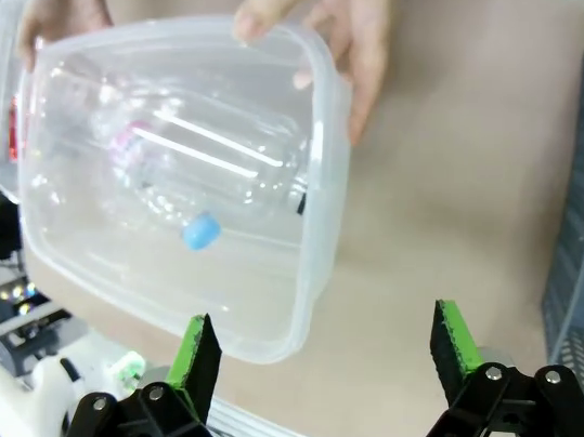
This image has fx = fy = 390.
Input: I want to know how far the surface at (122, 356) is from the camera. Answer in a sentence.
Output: From the viewpoint of this photo, the surface at (122, 356) is 786mm away.
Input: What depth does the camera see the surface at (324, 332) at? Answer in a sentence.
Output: In this image, the depth of the surface at (324, 332) is roughly 452mm.
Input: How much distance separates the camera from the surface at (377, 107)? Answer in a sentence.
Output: The distance between the lens and the surface at (377, 107) is 371mm.
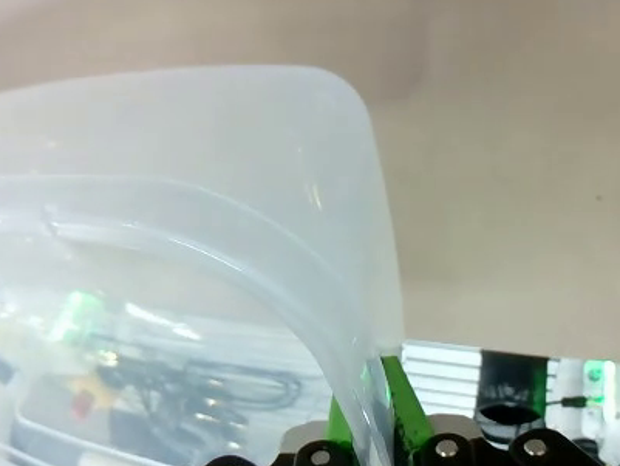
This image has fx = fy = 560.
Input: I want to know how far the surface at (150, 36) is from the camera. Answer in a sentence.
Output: From the viewpoint of this photo, the surface at (150, 36) is 320mm away.
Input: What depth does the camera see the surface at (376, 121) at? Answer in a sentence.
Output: In this image, the depth of the surface at (376, 121) is roughly 314mm.
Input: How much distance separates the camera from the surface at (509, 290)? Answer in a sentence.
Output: The distance between the lens and the surface at (509, 290) is 363mm.
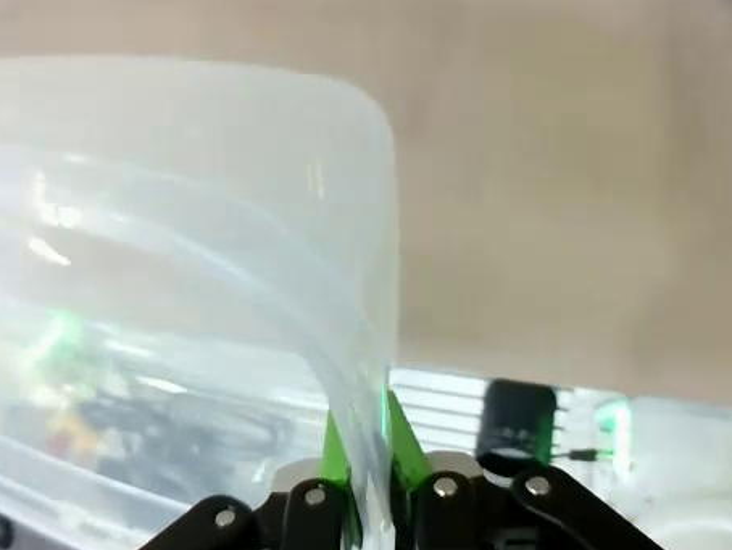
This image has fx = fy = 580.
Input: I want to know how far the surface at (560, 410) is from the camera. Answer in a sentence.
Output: From the viewpoint of this photo, the surface at (560, 410) is 558mm away.
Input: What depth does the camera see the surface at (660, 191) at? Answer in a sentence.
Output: In this image, the depth of the surface at (660, 191) is roughly 285mm.
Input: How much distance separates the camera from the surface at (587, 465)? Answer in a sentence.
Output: The distance between the lens and the surface at (587, 465) is 541mm.
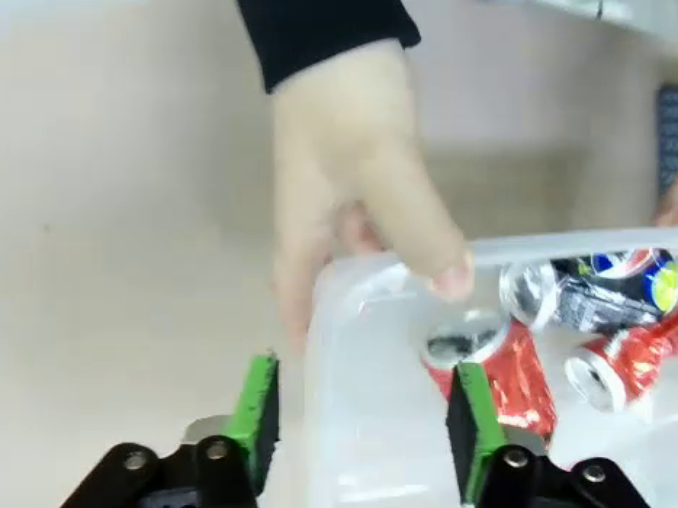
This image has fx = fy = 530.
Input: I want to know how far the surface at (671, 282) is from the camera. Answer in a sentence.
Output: From the viewpoint of this photo, the surface at (671, 282) is 274mm away.
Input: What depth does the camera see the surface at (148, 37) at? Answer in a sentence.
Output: In this image, the depth of the surface at (148, 37) is roughly 350mm.
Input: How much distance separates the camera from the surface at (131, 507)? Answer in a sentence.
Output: The distance between the lens and the surface at (131, 507) is 88mm.
